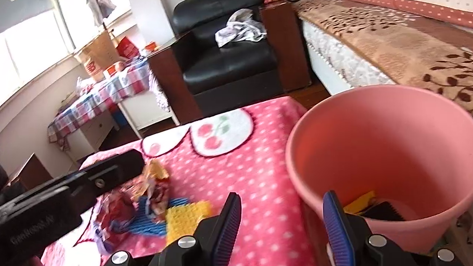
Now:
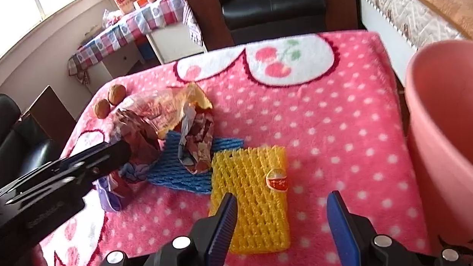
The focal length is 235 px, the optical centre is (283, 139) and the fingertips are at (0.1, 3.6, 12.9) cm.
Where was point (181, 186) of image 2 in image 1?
[150, 233]
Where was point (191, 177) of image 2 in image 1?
[155, 226]
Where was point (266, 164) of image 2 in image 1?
[198, 213]
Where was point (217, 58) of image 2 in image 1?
[171, 136]
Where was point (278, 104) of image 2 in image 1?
[211, 171]
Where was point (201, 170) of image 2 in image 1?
[161, 220]
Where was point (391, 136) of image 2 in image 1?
[279, 185]
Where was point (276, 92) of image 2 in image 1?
[211, 161]
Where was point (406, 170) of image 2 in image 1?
[287, 207]
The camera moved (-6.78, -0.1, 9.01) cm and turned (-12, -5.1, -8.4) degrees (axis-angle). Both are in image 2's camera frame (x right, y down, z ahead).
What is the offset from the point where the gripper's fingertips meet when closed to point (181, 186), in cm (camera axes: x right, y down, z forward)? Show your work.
Same point in image 1: (150, 233)
Lens distortion: too large to triangulate
Depth ≈ 18.3 cm
Right of the camera ≈ -8.6 cm
Down from the camera ≈ 4.0 cm
Offset = (right, down, depth) - fingertips = (-8.6, 4.0, 18.3) - (0.1, 3.6, 12.9) = (-8.7, 0.4, 5.4) cm
Is that point where the fingertips would close? no
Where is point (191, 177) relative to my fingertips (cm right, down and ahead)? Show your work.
Same point in image 1: (155, 226)
Lens distortion: too large to triangulate
Depth ≈ 18.7 cm
Right of the camera ≈ -7.8 cm
Down from the camera ≈ 3.2 cm
Offset = (right, down, depth) - fingertips = (-7.8, 3.2, 18.7) - (0.1, 3.6, 12.9) = (-7.9, -0.4, 5.8) cm
Is that point where the fingertips would close? no
